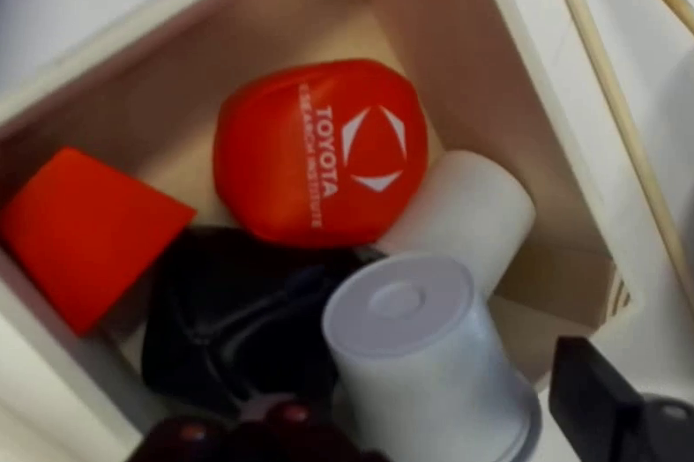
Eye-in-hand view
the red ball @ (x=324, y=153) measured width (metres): 0.058
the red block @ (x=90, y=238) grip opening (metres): 0.032
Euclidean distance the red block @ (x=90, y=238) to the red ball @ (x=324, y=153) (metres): 0.060
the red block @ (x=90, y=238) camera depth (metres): 0.147
